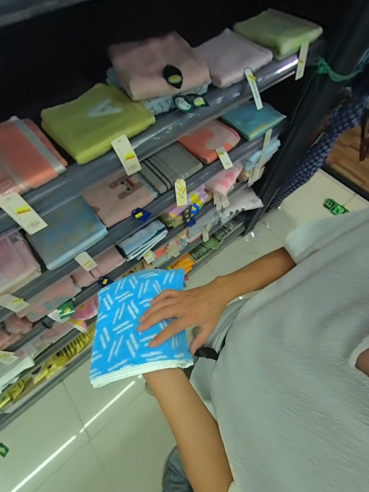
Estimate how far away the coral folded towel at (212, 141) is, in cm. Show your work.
Endpoints: (191, 154), (232, 128)
Actual size ≈ 17.8 cm
Apparent size = √((232 - 191)² + (154 - 128)²) = 49 px
Focal length ≈ 200 px
Distance from the camera = focal length · actual size / apparent size = 200 · 17.8 / 49 = 72.7 cm
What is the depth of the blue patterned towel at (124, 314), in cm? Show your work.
Endpoints: (141, 271), (141, 375)
Actual size ≈ 20.1 cm
Apparent size = 375 - 271 = 104 px
Distance from the camera = focal length · actual size / apparent size = 200 · 20.1 / 104 = 38.7 cm
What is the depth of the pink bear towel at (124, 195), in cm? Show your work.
Endpoints: (94, 211), (145, 180)
Actual size ≈ 19.2 cm
Apparent size = √((145 - 94)² + (211 - 180)²) = 60 px
Distance from the camera = focal length · actual size / apparent size = 200 · 19.2 / 60 = 64.0 cm
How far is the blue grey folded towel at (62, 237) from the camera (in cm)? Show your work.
Endpoints: (35, 252), (95, 213)
Actual size ≈ 21.0 cm
Apparent size = √((95 - 35)² + (252 - 213)²) = 72 px
Distance from the camera = focal length · actual size / apparent size = 200 · 21.0 / 72 = 58.3 cm
